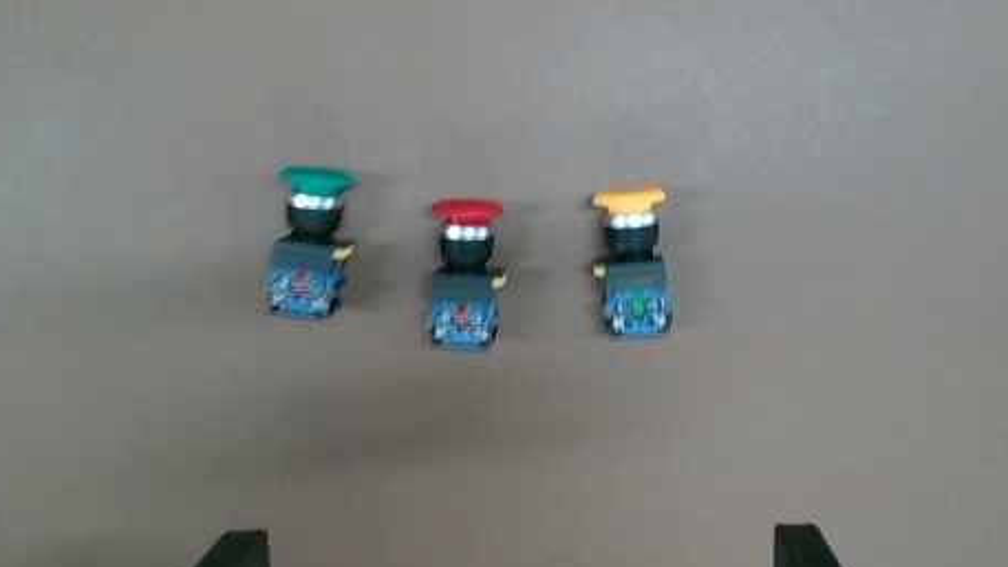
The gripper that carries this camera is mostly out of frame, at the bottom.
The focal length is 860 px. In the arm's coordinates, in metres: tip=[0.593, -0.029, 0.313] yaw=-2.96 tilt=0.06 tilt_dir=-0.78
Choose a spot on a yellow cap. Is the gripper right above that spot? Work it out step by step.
Yellow cap: at (634, 199)
Spot straight below the gripper: (572, 299)
Gap right in the picture ≈ 0.033 m
Gap up in the picture ≈ 0.056 m
Picture right, in the arm's axes = (cos(yaw), sin(yaw)) = (cos(-2.96), sin(-2.96)) = (-0.984, -0.181)
Picture up, in the arm's axes = (-sin(yaw), cos(yaw)) = (0.181, -0.984)
Move = gap right × picture right + gap up × picture up = 0.033 × (-0.984, -0.181) + 0.056 × (0.181, -0.984) = (-0.022, -0.061) m
Target = tip + move = (0.593, -0.029) + (-0.022, -0.061) = (0.571, -0.090) m
Distance to move = √((-0.022)² + (-0.061)²) = 0.065 m
Lined up (within 0.02 m)? 0.065 ≥ 0.02, so no
